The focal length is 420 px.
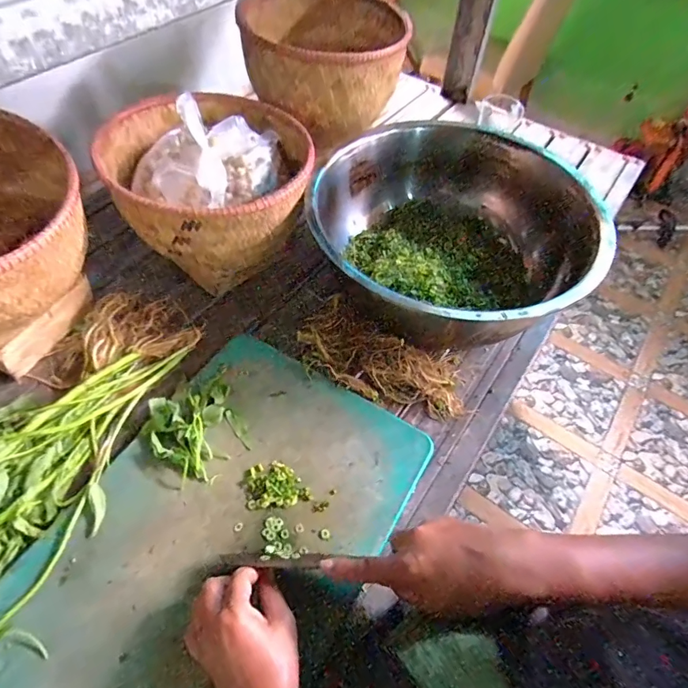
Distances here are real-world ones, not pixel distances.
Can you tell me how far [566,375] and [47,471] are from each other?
1.732m

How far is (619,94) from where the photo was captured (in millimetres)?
2181

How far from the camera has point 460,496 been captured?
135.3 centimetres

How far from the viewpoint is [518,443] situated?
4.901 ft

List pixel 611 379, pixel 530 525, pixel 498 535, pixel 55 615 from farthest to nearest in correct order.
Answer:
pixel 611 379 → pixel 530 525 → pixel 55 615 → pixel 498 535

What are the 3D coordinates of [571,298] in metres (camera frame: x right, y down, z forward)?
(0.241, -0.048, 0.440)

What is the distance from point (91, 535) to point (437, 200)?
0.631 metres

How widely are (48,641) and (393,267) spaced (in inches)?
21.79

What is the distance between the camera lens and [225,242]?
0.499 meters

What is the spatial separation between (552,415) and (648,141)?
4.848 feet

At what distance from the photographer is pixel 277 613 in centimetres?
35.9

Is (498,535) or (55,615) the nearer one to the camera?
(498,535)

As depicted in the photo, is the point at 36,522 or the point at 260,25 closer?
the point at 36,522

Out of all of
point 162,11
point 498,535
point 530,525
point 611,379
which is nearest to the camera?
point 162,11

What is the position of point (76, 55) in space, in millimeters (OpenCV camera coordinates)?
(-110, -119, 171)

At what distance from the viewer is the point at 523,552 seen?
1.018 ft

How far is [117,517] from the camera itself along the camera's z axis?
0.431 metres

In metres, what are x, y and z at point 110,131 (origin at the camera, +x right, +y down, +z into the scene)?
(-0.305, -0.277, 0.542)

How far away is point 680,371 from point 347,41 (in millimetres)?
1904

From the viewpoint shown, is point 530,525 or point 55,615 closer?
point 55,615

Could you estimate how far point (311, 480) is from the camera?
18.15 inches

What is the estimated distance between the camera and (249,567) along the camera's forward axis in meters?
0.378

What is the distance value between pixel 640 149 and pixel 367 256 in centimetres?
215.5
